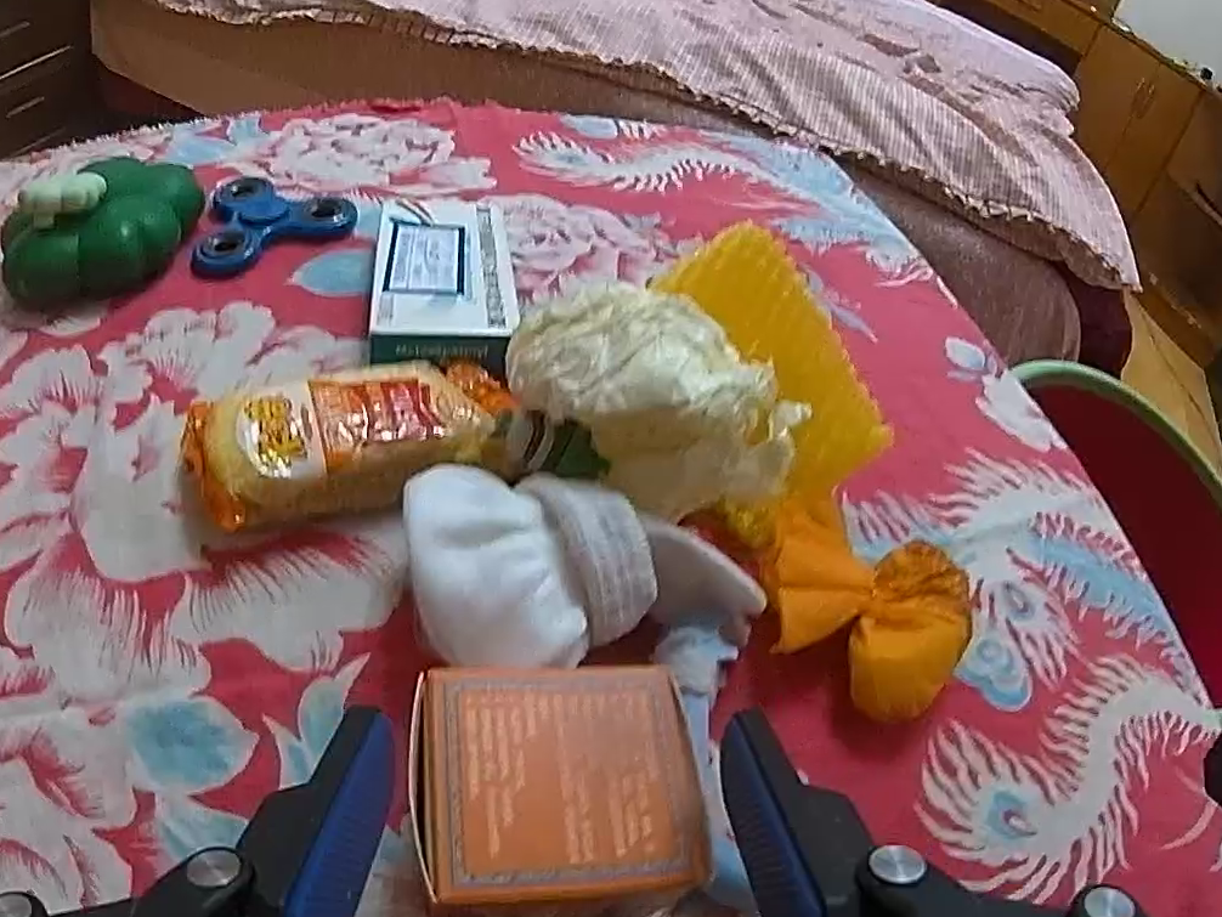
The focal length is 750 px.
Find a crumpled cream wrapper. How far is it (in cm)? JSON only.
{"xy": [650, 373], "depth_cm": 16.2}
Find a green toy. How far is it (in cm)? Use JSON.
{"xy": [97, 239], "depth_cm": 22.9}
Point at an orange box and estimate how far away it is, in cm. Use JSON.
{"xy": [559, 792], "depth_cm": 12.3}
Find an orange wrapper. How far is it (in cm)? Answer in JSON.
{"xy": [893, 622], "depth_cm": 18.8}
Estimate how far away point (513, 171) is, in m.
0.341
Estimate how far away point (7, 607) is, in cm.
16.5
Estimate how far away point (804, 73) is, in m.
0.718
